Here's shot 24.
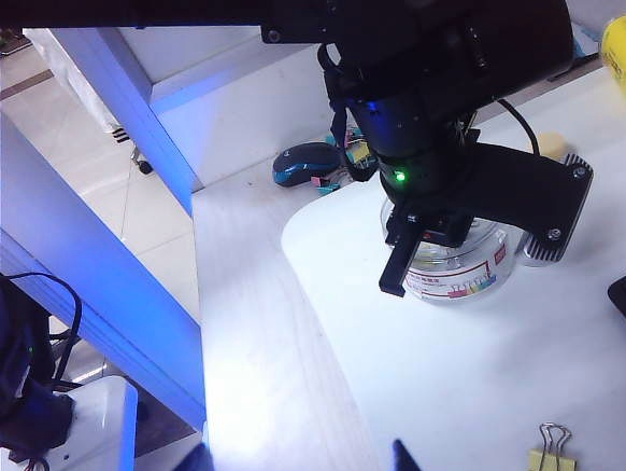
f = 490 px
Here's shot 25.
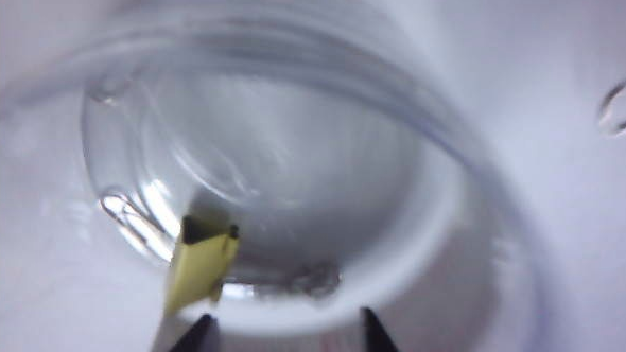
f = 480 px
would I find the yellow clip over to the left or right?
left
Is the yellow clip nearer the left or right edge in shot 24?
right
